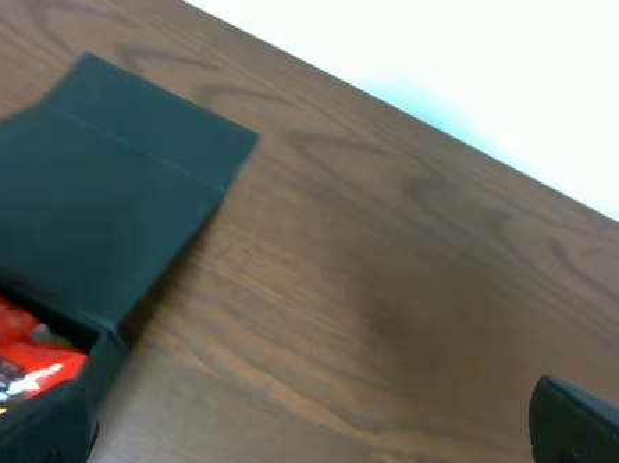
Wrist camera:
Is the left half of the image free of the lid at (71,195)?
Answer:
No
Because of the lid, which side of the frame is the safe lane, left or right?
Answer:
Right
